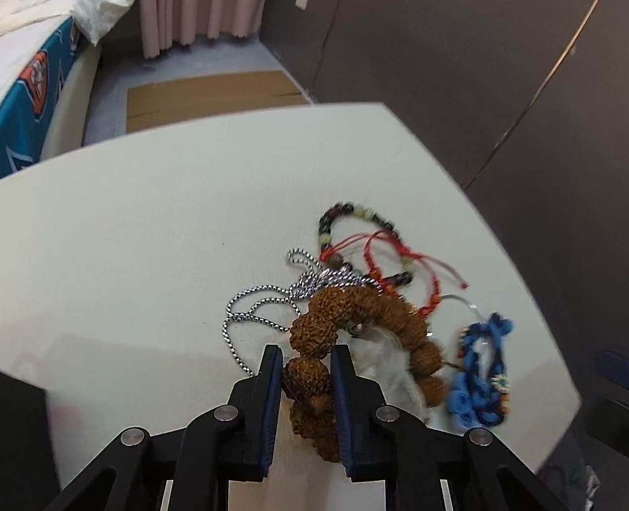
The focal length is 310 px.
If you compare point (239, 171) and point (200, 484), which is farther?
point (239, 171)

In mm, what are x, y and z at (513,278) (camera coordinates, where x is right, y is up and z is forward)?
(169, -17, 224)

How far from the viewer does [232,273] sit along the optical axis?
17.2 centimetres

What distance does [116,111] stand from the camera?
0.884 metres

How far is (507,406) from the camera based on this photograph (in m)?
0.143

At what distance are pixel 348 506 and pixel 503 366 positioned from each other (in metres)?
0.134

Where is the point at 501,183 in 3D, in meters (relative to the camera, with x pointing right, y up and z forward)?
(0.394, 0.156, 0.556)

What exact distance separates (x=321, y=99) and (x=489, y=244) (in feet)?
3.403

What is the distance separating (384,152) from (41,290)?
0.287m

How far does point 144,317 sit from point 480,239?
25.5cm

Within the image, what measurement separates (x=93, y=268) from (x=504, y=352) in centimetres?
27.7

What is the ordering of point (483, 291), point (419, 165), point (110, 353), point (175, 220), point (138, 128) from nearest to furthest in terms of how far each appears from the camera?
1. point (110, 353)
2. point (175, 220)
3. point (483, 291)
4. point (419, 165)
5. point (138, 128)

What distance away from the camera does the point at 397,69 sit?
2.347 feet

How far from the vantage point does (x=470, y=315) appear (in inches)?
7.71

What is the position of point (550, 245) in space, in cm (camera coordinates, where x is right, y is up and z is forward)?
(46.4, 2.7, 47.8)

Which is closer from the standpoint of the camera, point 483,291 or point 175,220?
point 175,220

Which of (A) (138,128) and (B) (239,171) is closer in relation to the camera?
(B) (239,171)

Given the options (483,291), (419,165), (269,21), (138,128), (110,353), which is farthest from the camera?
(269,21)

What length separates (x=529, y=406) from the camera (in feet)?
0.540

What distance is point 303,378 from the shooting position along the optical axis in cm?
11.3

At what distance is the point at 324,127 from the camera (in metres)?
0.267

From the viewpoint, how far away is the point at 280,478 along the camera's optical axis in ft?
0.389

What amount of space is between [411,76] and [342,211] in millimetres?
689
